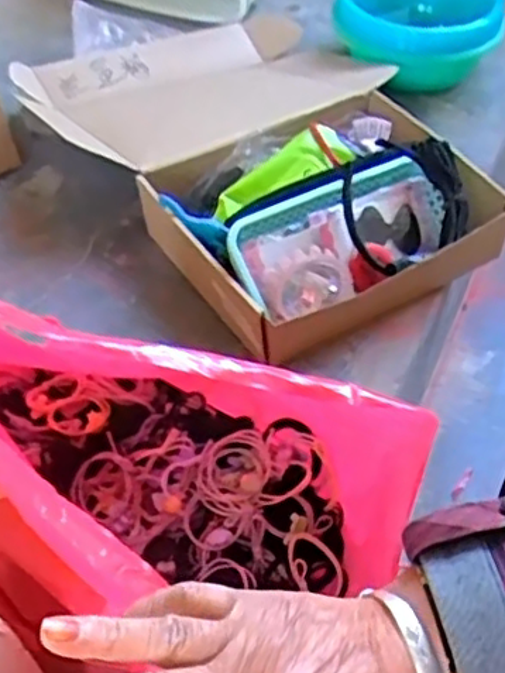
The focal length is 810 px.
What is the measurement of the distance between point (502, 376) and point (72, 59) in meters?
0.767

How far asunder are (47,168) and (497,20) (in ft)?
2.178

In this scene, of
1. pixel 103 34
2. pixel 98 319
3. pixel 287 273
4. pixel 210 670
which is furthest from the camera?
pixel 103 34

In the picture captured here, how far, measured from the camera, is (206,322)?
0.923m

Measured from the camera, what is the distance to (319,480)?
63.2 cm

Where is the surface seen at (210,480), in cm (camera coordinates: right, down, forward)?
(-3.1, 11.1, 61.4)

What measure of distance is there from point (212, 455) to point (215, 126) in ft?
2.149

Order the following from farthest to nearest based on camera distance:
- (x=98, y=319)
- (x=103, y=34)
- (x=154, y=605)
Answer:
(x=103, y=34)
(x=98, y=319)
(x=154, y=605)

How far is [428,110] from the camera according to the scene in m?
1.225

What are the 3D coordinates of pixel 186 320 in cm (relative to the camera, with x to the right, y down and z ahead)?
(-7.1, -1.4, 92.8)

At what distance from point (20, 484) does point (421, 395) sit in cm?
70.3

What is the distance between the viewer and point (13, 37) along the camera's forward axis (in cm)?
136.6

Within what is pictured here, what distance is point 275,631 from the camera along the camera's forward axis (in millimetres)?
309

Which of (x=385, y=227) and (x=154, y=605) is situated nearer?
(x=154, y=605)

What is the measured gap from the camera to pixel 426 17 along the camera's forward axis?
129.9 cm

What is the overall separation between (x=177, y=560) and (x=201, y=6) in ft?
3.782

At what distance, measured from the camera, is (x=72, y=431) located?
658 millimetres

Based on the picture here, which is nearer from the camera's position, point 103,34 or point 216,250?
point 216,250

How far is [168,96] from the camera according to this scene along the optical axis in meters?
1.169

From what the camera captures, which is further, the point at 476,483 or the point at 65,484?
the point at 476,483

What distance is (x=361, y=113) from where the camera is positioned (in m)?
1.057

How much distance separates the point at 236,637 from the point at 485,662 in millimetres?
102

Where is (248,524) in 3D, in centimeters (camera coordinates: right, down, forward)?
(-0.3, 13.9, 58.7)
